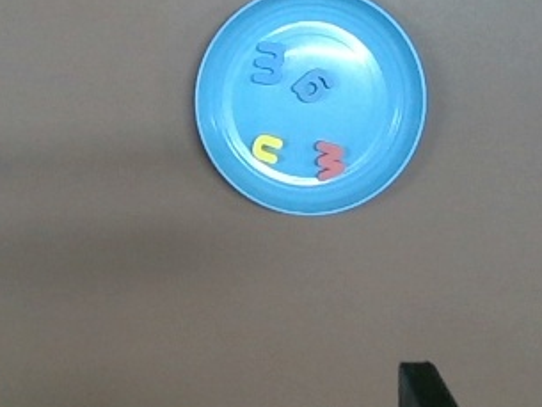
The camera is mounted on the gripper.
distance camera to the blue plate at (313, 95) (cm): 60.4
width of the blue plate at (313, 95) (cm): 19.6
